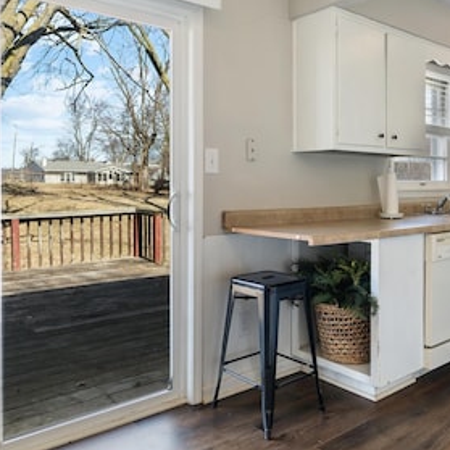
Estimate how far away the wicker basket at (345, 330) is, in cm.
266.6
